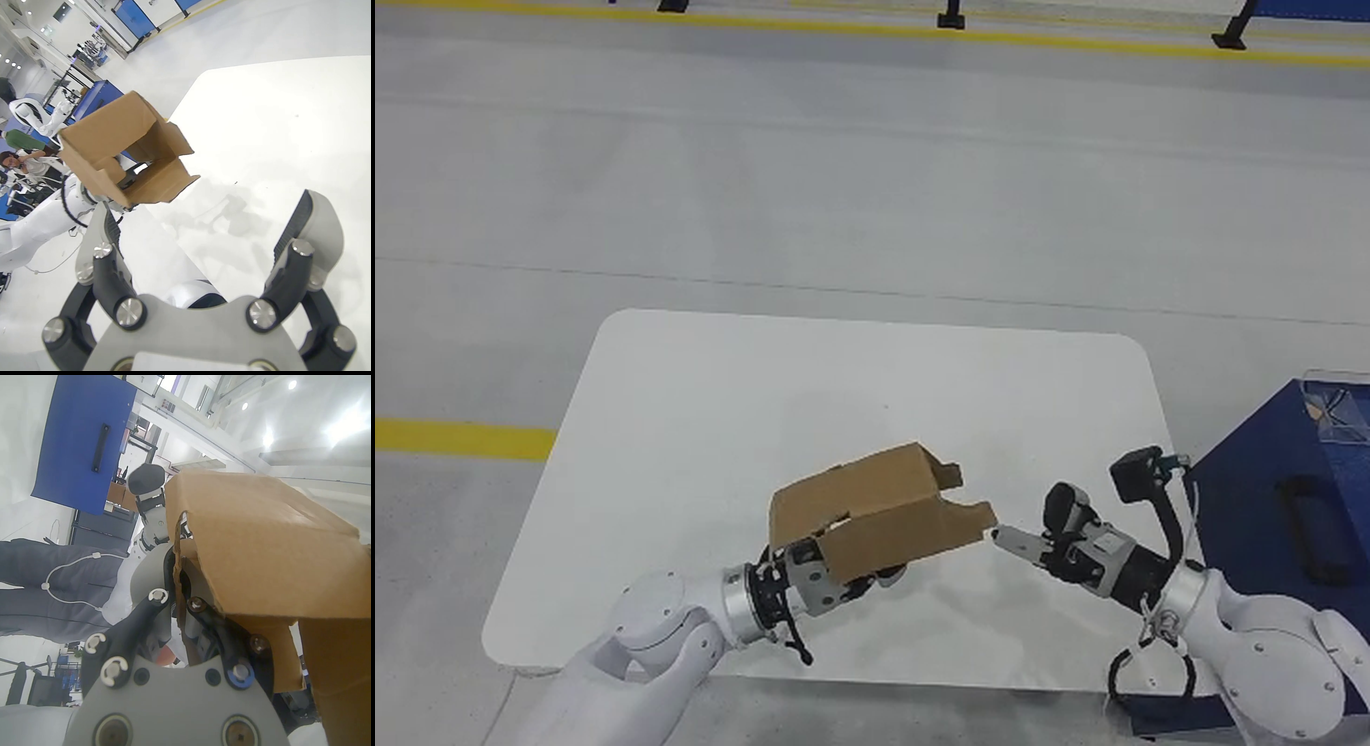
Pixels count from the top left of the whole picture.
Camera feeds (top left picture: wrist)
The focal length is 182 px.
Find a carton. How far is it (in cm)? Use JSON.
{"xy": [114, 124], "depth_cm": 15.4}
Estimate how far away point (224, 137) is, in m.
0.53
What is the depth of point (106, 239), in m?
0.09
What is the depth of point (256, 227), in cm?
36.5
